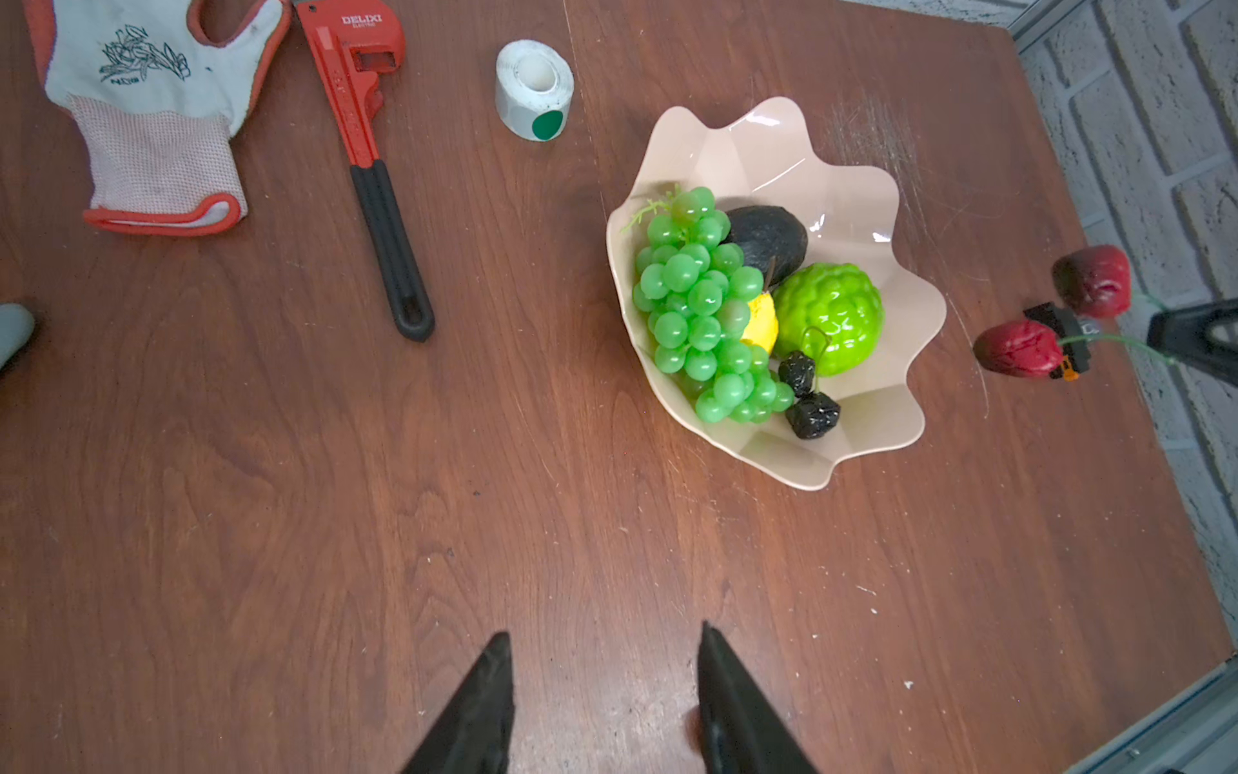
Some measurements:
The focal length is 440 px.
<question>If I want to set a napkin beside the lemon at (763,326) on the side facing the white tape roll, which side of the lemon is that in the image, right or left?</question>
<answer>Left.</answer>
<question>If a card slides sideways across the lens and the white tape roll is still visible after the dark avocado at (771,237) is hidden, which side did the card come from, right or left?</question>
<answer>Right.</answer>
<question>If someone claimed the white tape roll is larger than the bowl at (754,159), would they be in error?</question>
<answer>Yes.</answer>
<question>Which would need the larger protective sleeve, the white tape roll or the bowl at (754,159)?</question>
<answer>The bowl.</answer>
